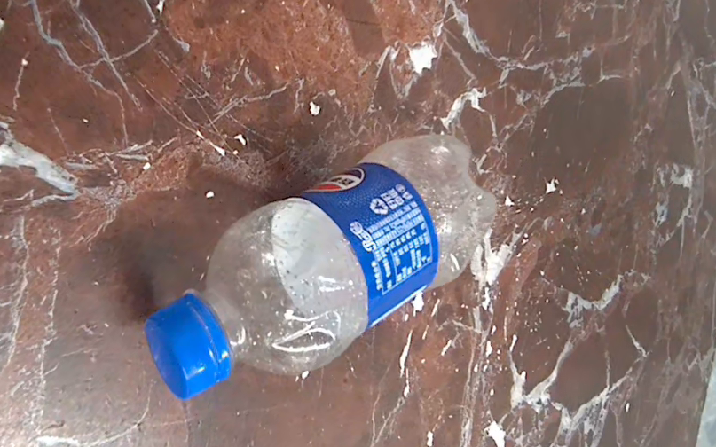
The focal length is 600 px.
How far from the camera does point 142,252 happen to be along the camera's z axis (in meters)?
0.218

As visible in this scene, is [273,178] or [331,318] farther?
[273,178]

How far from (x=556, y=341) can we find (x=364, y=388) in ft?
0.644

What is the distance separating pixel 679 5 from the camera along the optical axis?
1.770 feet

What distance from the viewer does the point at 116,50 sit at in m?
0.198

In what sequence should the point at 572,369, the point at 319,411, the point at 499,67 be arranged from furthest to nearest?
the point at 572,369 → the point at 499,67 → the point at 319,411

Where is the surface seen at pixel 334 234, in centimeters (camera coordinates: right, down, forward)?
(-1.1, 0.3, 21.9)

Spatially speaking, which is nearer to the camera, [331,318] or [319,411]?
[331,318]

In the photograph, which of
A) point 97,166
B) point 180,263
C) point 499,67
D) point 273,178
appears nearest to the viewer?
point 97,166

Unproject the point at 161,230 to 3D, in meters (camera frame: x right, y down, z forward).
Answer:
(-0.077, 0.002, 0.222)

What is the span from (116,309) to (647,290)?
1.595ft

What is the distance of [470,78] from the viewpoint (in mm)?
350

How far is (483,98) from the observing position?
0.360 metres

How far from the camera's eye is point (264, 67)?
246mm

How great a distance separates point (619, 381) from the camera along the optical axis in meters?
0.555

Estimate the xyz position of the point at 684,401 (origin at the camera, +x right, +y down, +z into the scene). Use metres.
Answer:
(0.311, 0.161, 0.678)

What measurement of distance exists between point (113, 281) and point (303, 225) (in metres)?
0.073

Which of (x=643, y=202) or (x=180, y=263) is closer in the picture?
(x=180, y=263)

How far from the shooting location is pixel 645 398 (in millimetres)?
601

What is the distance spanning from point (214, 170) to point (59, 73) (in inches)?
2.80

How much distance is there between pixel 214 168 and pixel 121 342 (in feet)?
0.238

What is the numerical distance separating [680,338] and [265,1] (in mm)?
555

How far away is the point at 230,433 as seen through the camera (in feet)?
0.859
